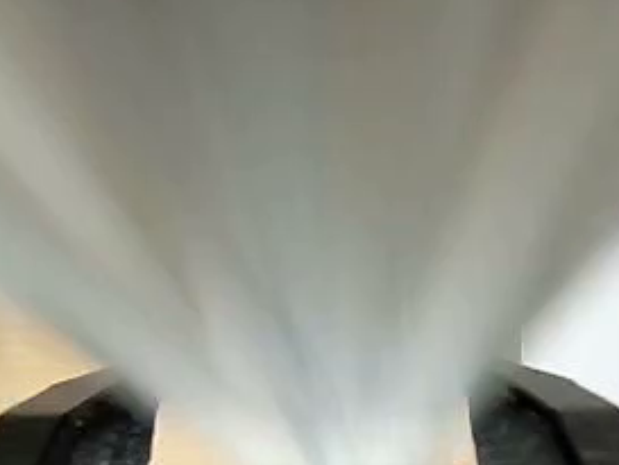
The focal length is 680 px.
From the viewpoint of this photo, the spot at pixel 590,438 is 68 mm away.
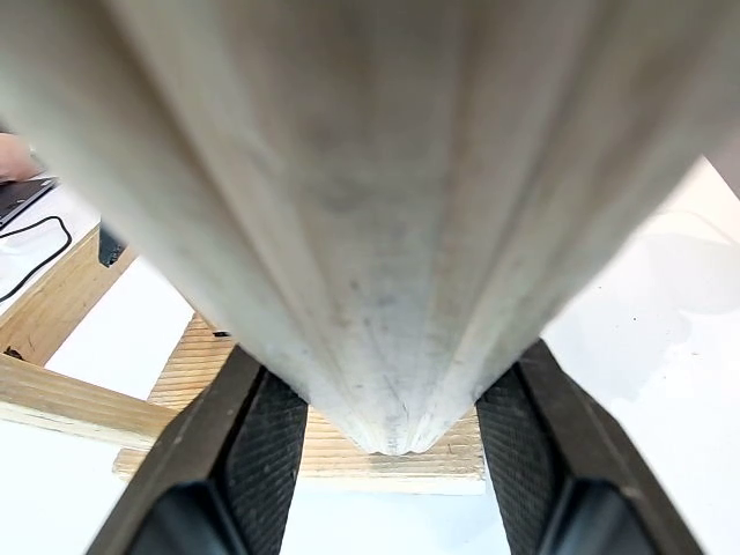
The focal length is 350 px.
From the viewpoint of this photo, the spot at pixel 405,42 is 29 mm away.
